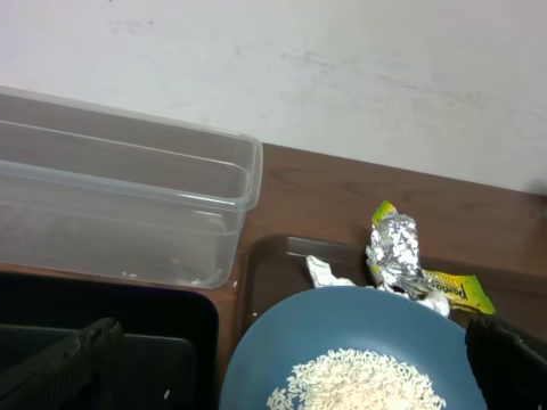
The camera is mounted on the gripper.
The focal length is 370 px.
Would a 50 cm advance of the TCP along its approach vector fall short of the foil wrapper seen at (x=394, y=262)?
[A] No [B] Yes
A
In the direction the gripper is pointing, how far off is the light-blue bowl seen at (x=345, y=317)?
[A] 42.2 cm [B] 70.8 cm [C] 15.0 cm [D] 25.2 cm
C
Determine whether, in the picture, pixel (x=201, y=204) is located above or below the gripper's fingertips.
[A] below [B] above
B
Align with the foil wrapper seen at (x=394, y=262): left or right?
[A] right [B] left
A
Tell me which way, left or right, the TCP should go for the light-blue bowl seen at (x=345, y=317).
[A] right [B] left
A
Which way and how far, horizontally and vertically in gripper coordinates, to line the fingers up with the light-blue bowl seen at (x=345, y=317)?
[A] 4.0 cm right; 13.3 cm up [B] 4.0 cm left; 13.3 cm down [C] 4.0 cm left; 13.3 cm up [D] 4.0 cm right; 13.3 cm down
D
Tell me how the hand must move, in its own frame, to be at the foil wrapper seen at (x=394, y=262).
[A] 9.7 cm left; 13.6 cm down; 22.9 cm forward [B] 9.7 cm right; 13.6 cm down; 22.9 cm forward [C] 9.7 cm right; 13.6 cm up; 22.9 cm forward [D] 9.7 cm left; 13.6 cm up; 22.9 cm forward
B
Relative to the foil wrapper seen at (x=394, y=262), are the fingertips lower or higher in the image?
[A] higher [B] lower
B
